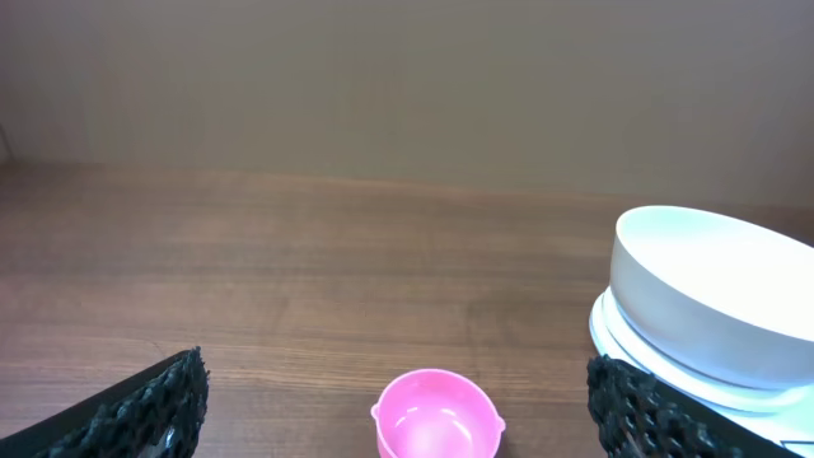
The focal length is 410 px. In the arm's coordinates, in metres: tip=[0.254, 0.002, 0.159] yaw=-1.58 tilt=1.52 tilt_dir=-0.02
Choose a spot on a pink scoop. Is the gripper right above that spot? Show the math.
Pink scoop: pixel (434, 414)
Spot straight below the gripper: below the picture
Offset right in the picture ≈ 0.030 m
Offset up in the picture ≈ 0.112 m
Picture right, in the arm's axes = (cos(yaw), sin(yaw)) = (cos(-1.58), sin(-1.58)) = (-0.009, -1.000)
Picture up, in the arm's axes = (-sin(yaw), cos(yaw)) = (1.000, -0.009)
Move = offset right × picture right + offset up × picture up = 0.030 × (-0.009, -1.000) + 0.112 × (1.000, -0.009) = (0.112, -0.031) m
New position = tip + move = (0.254, 0.002) + (0.112, -0.031) = (0.366, -0.029) m
Length of the move = √(0.112² + (-0.031)²) = 0.116 m
Lined up (within 0.02 m)? 0.116 ≥ 0.02, so no
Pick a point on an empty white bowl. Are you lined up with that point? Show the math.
Empty white bowl: pixel (712, 312)
Spot straight below the gripper: below the picture
Offset right in the picture ≈ 0.188 m
Offset up in the picture ≈ 0.122 m
Picture right, in the arm's axes = (cos(yaw), sin(yaw)) = (cos(-1.58), sin(-1.58)) = (-0.009, -1.000)
Picture up, in the arm's axes = (-sin(yaw), cos(yaw)) = (1.000, -0.009)
Move = offset right × picture right + offset up × picture up = 0.188 × (-0.009, -1.000) + 0.122 × (1.000, -0.009) = (0.120, -0.189) m
New position = tip + move = (0.254, 0.002) + (0.120, -0.189) = (0.374, -0.187) m
Length of the move = √(0.120² + (-0.189)²) = 0.224 m
Lined up (within 0.02 m)? 0.224 ≥ 0.02, so no
